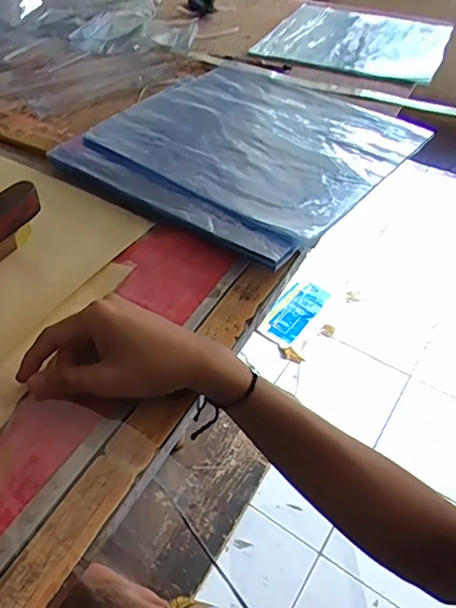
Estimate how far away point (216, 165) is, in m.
0.59
